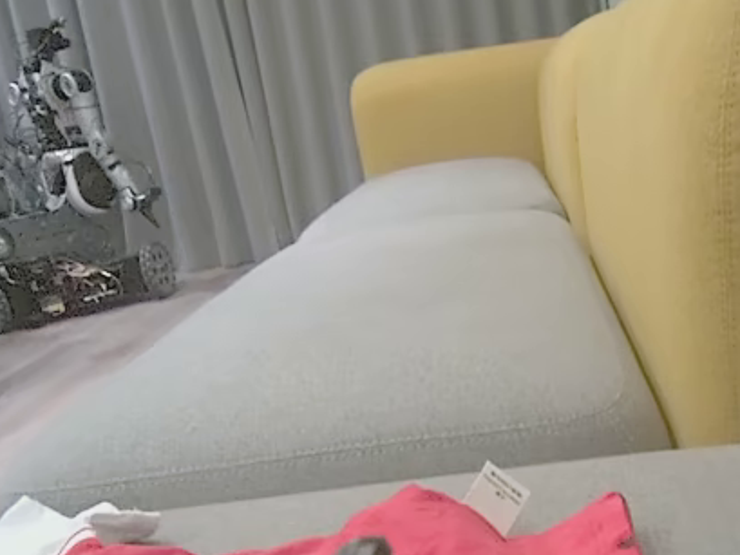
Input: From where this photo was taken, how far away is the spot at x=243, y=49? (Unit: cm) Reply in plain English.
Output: In this image, the depth of the spot at x=243, y=49 is roughly 399.0 cm.
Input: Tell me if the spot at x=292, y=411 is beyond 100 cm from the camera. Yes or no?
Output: No
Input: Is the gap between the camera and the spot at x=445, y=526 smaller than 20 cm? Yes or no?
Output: No
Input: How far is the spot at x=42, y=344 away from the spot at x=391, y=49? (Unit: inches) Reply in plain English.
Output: The actual distance between the spot at x=42, y=344 and the spot at x=391, y=49 is close to 69.1 in.
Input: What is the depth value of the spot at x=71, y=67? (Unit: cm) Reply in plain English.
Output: The distance between the lens and the spot at x=71, y=67 is 364.7 cm.
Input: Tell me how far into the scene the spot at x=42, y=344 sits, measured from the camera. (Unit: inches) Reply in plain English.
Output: Relative to the camera, the spot at x=42, y=344 sits at a depth of 122.2 in.
